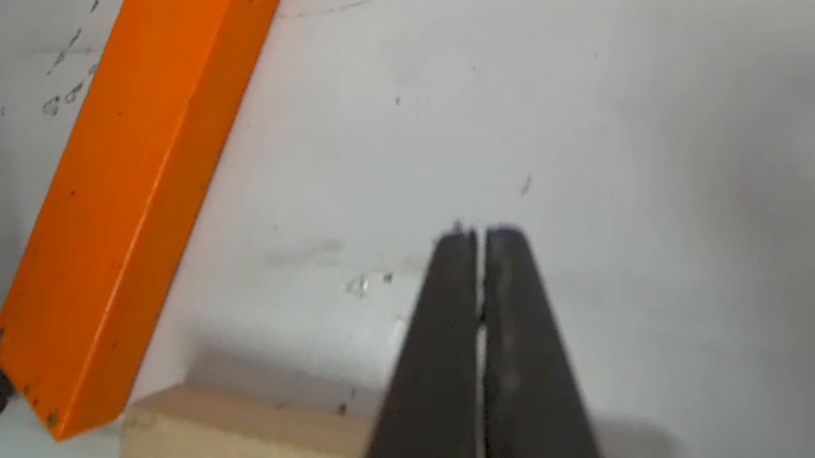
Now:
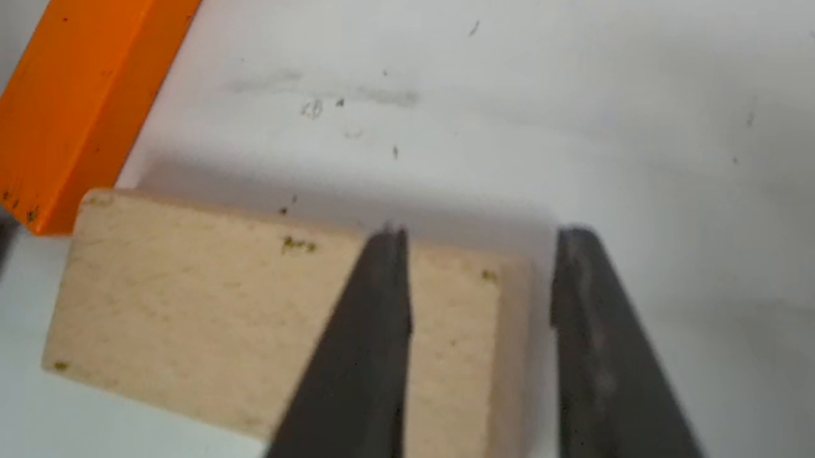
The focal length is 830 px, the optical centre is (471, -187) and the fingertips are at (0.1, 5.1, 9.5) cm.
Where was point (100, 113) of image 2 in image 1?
[114, 305]
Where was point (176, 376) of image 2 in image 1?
out of view
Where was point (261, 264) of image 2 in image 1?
out of view
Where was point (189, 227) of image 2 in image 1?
[241, 456]
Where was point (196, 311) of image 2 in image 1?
out of view
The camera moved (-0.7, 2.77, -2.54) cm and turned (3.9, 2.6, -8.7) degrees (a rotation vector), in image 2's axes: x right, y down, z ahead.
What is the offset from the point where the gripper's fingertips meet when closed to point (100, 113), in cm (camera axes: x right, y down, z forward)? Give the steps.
Same point in image 1: (114, 305)
Lens distortion: small
Without the rotation = (114, 305) rotated by (-3.9, -2.6, 8.7) degrees = (-28, 329)
Parallax in y = 329 - 113 = 216 px
Pixels from centre = 329 - (-187) = 516 px
Depth = (focal length * move down - pixels from centre * move ahead) / parallax = (830 * 2.77 - 516 * (-2.54)) / 216 = (2299.1 - (-1310.64)) / 216 = 3609.74 / 216 = 16.7 cm
Right of the camera: about -7.5 cm
Down from the camera: about 5.6 cm
Offset = (right, down, depth) - fingertips = (-7.5, 5.6, 16.7) - (0.1, 5.1, 9.5) = (-7.6, 0.5, 7.2) cm
Is that point where the fingertips would close? no
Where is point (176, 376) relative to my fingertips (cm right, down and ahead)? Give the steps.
Same point in image 1: out of view, so can't triangulate
Estimated depth: about 13.9 cm
Right of the camera: about -4.9 cm
Down from the camera: about 8.8 cm
Offset = (right, down, depth) - fingertips = (-4.9, 8.8, 13.9) - (0.1, 5.1, 9.5) = (-5.0, 3.7, 4.4) cm
Is that point where the fingertips would close? no
